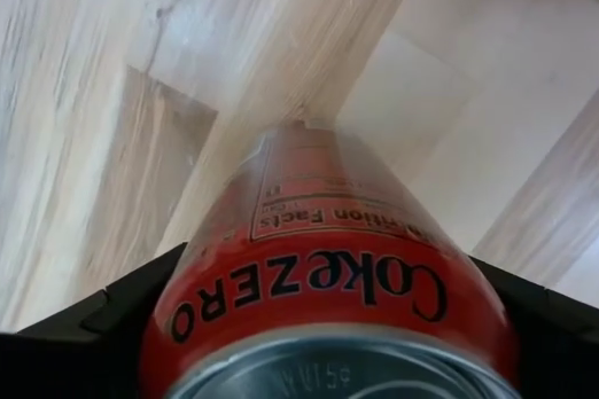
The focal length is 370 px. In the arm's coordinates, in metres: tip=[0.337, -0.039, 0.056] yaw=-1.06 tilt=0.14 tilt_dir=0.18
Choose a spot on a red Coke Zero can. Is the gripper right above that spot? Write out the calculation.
Red Coke Zero can: at (326, 296)
Going straight down, the gripper lands at: (312, 261)
Offset right in the picture ~ -0.005 m, after correcting for the viewing angle (in raw pixels, the point is right of the landing spot)
Offset up in the picture ~ 0.016 m, after correcting for the viewing angle (in raw pixels, the point is below the landing spot)
Picture right, in the arm's axes = (cos(yaw), sin(yaw)) = (cos(-1.06), sin(-1.06)) = (0.489, -0.872)
Picture up, in the arm's axes = (-sin(yaw), cos(yaw)) = (0.872, 0.489)
Move = offset right * picture right + offset up * picture up = -0.005 * (0.489, -0.872) + 0.016 * (0.872, 0.489) = (0.012, 0.012) m
Target = tip + move = (0.337, -0.039) + (0.012, 0.012) = (0.349, -0.027) m
Distance to move = sqrt(0.012**2 + 0.012**2) = 0.017 m
Lined up (within 0.02 m)? 0.017 < 0.02, so yes
